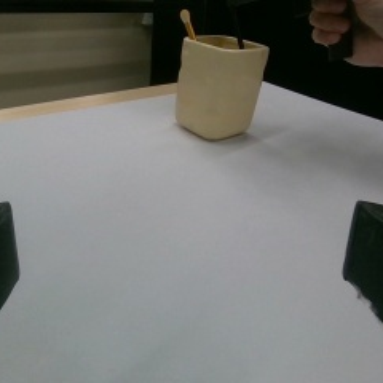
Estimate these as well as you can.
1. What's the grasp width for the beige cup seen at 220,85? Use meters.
approx. 0.097 m
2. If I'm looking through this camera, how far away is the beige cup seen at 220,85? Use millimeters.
approx. 390 mm
